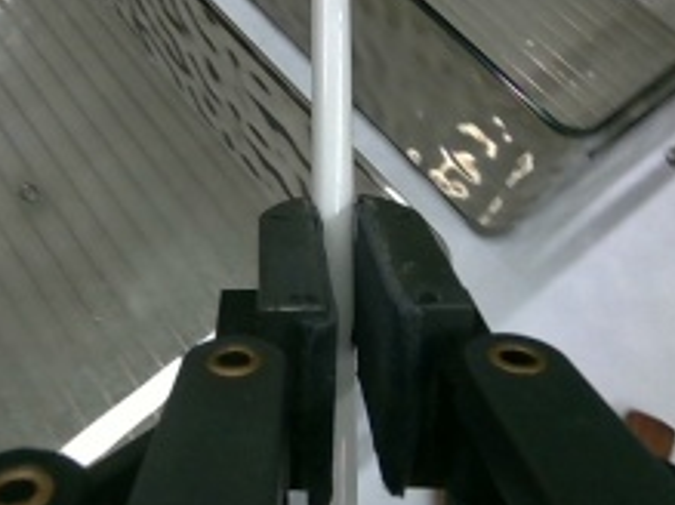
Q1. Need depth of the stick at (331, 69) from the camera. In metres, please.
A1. 0.091m

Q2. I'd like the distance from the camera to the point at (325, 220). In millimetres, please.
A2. 94mm

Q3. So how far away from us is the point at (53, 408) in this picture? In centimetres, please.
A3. 21.8cm

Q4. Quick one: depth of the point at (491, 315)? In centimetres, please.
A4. 25.2cm

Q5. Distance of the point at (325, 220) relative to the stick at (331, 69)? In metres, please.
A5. 0.021m

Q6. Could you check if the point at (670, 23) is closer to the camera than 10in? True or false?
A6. False

